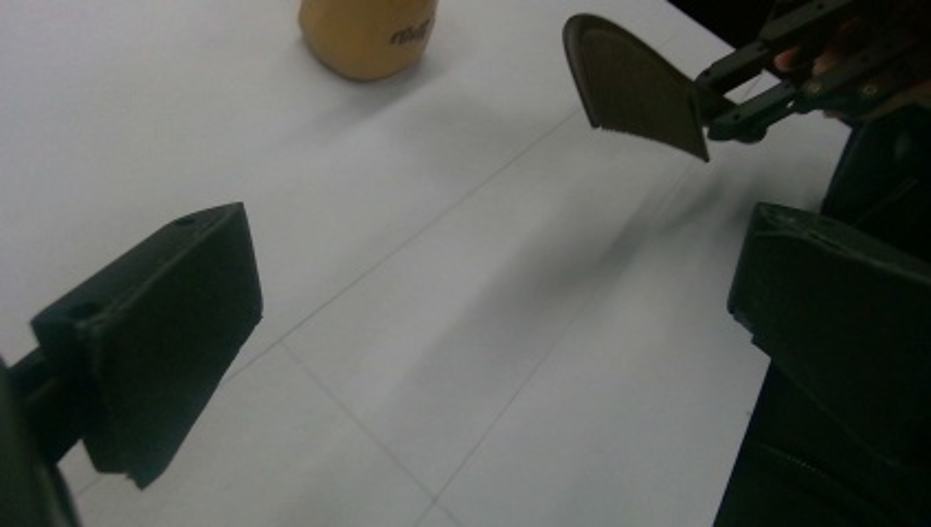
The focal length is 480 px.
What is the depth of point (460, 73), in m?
0.341
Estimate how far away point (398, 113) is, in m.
0.299
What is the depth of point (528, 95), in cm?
35.2
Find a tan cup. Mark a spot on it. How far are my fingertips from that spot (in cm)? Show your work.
Where the fingertips would meet: pixel (486, 242), depth ≈ 10.8 cm
Tan cup: pixel (367, 36), depth ≈ 27.5 cm
Ahead = object depth - fingertip depth = 27.5 - 10.8 = 16.7 cm
Right of the fingertips ≈ -6.1 cm
Down from the fingertips ≈ -12.7 cm
Total distance = sqrt(ahead^2 + right^2 + down^2) = sqrt(16.7^2 + (-6.1)^2 + (-12.7)^2) = 21.8 cm
